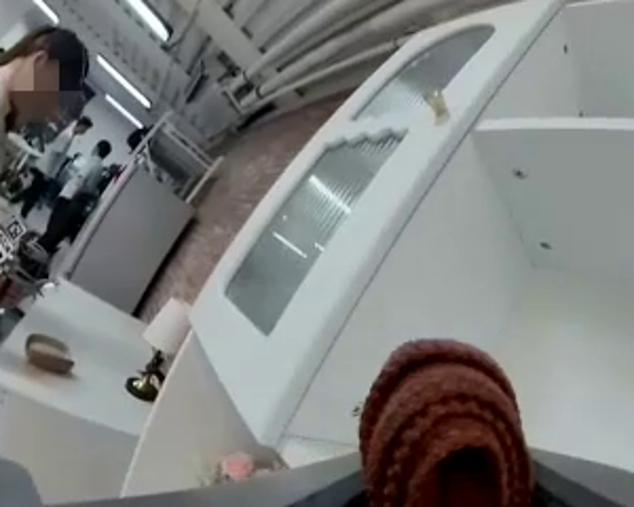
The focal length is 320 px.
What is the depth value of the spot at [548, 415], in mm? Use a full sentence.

Seen from the camera, the spot at [548, 415] lies at a depth of 262mm.

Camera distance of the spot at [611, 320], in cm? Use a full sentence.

The camera sees the spot at [611, 320] at a depth of 25.7cm.

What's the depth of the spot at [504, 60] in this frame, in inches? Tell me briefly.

Measured from the camera, the spot at [504, 60] is 11.3in away.

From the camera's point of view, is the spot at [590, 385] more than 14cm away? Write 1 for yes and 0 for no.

1

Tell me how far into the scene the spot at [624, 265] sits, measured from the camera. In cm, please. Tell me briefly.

The camera is separated from the spot at [624, 265] by 24.4cm.

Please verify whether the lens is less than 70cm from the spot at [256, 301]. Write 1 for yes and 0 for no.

1

